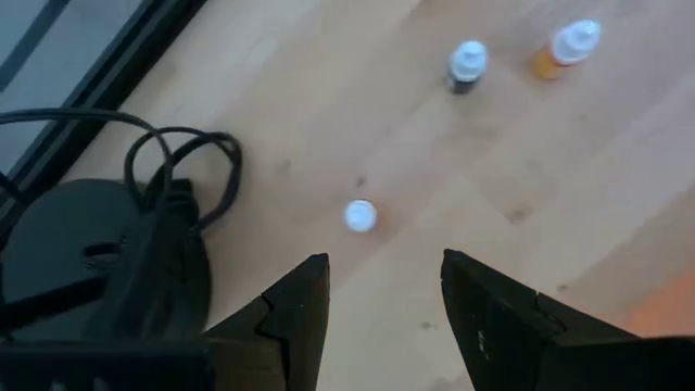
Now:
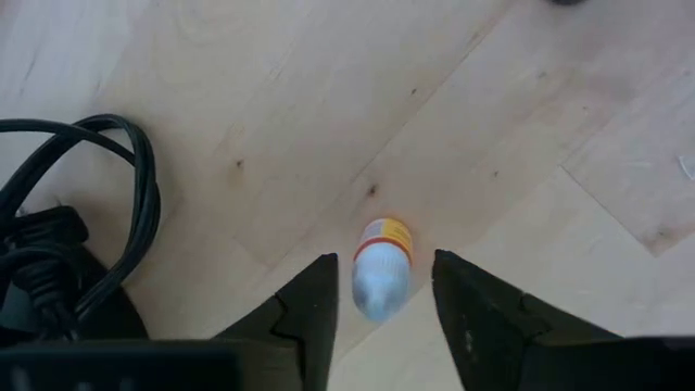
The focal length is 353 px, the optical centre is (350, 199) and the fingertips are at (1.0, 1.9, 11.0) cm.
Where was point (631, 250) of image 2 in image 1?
[500, 222]
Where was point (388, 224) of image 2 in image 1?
[366, 203]
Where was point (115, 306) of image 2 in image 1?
[198, 250]
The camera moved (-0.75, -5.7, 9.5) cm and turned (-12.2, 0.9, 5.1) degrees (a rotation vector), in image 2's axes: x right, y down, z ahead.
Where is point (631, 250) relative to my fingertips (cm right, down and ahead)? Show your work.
Same point in image 1: (500, 222)
Lens distortion: small
Corrected for the turn = (500, 222) rotated by (12.2, -0.9, -5.1) degrees = (493, 133)
Shift in x = 493 - 631 = -138 px
Pixels from centre = 493 - 350 = 143 px
Depth = (focal length * move right - pixels from centre * move ahead) / shift = (353 * (-0.75) - 143 * 9.5) / (-138) = (-264.75 - 1358.5) / (-138) = -1623.25 / (-138) = 11.8 cm
Right of the camera ≈ 9.6 cm
Down from the camera ≈ 1.7 cm
From the fingertips = (right, down, depth) - fingertips = (9.6, 1.7, 11.8) - (1.0, 1.9, 11.0) = (8.6, -0.2, 0.8) cm
Is that point where the fingertips would close? no
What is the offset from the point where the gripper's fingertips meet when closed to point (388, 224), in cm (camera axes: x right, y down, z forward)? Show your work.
Same point in image 1: (366, 203)
Lens distortion: small
Corrected for the turn = (366, 203) rotated by (12.2, -0.9, -5.1) degrees = (358, 126)
Shift in y = 126 - 224 = -98 px
Pixels from centre = 126 - 199 = -73 px
Depth = (focal length * move down - pixels from centre * move ahead) / shift = (353 * (-5.7) - (-73) * 9.5) / (-98) = (-2012.1 - (-693.5)) / (-98) = -1318.6 / (-98) = 13.5 cm
Right of the camera = (x - centre x) * depth / focal length = (388 - 350) * 13.5 / 353 = 1.5 cm
Down from the camera = (y - centre y) * depth / focal length = (224 - 199) * 13.5 / 353 = 1.0 cm
From the fingertips = (right, down, depth) - fingertips = (1.5, 1.0, 13.5) - (1.0, 1.9, 11.0) = (0.5, -0.9, 2.5) cm
Is that point where the fingertips would close? no
